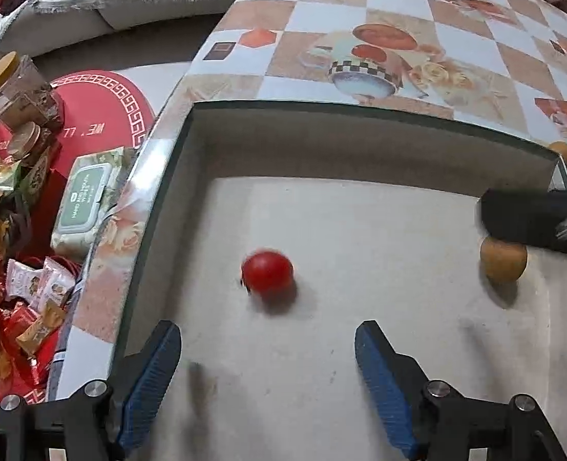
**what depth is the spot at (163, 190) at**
Approx. 133 mm.

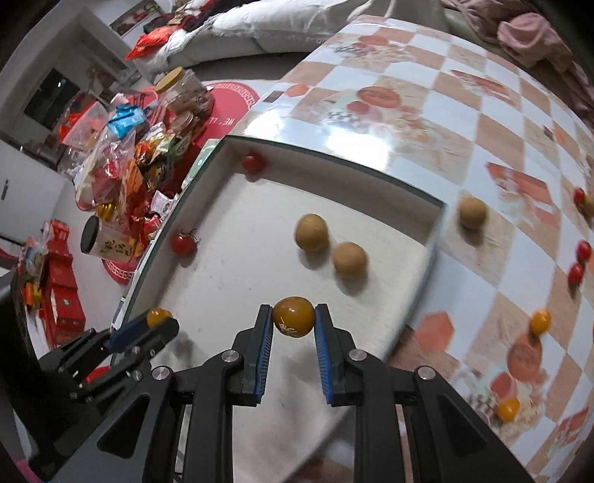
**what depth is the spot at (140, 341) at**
Approx. 127 mm.

